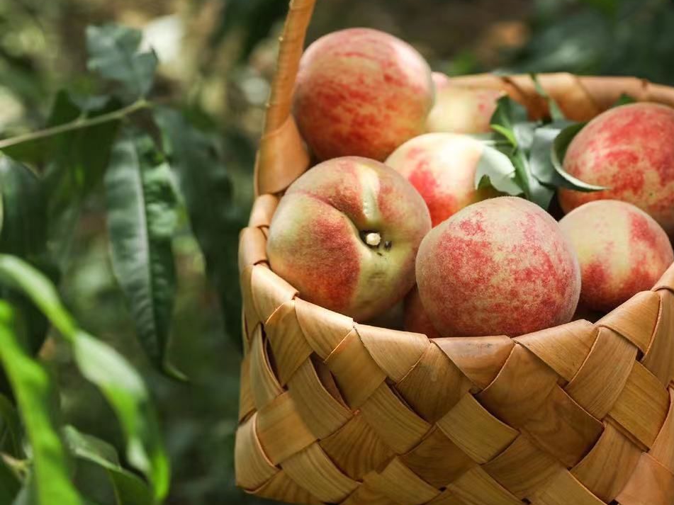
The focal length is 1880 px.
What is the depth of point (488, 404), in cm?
73.8
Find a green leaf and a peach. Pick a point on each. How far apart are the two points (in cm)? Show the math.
Green leaf: pixel (144, 236), depth ≈ 86.2 cm
Peach: pixel (349, 236), depth ≈ 80.0 cm
Gap in the image plane ≈ 9.5 cm
Depth gap = 86.2 - 80.0 = 6.2 cm
Total distance = sqrt(gap in the image plane^2 + depth gap^2) = sqrt(9.5^2 + 6.2^2) = 11.3 cm
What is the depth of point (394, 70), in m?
0.914
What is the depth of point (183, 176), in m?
0.893
